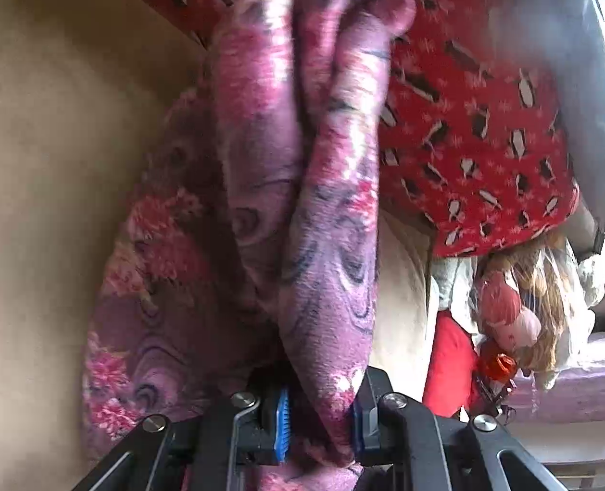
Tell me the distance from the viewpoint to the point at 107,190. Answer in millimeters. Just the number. 154
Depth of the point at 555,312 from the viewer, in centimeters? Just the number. 58.8
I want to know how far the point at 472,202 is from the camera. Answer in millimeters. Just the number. 381
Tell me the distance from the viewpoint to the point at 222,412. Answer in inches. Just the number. 2.7
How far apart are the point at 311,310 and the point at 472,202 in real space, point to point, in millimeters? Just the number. 401
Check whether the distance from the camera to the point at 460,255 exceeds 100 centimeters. no
